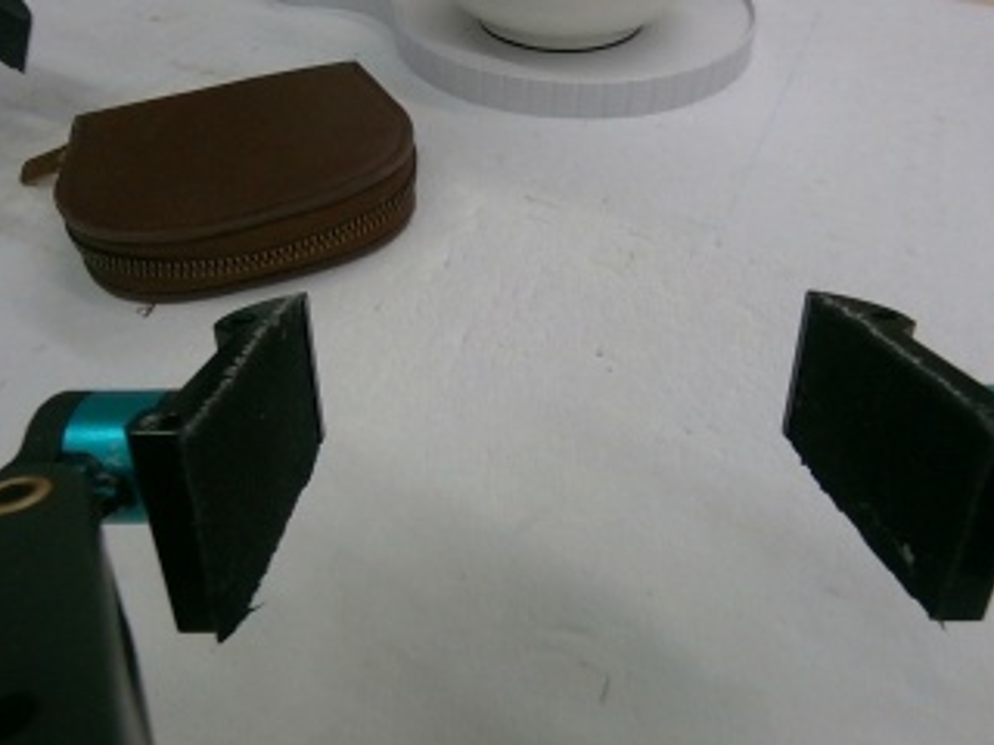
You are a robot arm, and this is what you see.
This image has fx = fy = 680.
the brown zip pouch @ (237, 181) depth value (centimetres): 19.2
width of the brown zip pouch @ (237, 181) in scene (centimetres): 9.8
